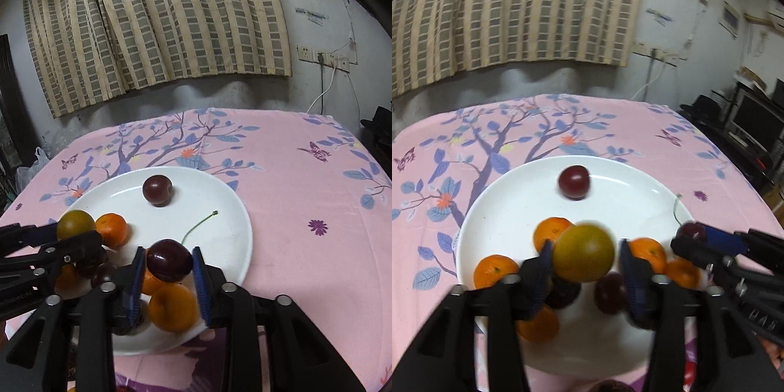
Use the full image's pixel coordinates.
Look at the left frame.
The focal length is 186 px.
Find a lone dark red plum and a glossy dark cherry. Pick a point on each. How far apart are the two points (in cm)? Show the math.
Lone dark red plum: at (157, 187), depth ≈ 24.1 cm
Glossy dark cherry: at (169, 260), depth ≈ 10.4 cm
Offset in the image plane ≈ 5.7 cm
Depth offset = 24.1 - 10.4 = 13.7 cm
Total distance = sqrt(offset in the image plane^2 + depth offset^2) = sqrt(5.7^2 + 13.7^2) = 14.8 cm
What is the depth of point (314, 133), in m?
0.311
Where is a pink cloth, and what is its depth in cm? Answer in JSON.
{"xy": [304, 187], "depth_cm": 21.9}
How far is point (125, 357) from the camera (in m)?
0.125
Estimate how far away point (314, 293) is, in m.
0.122
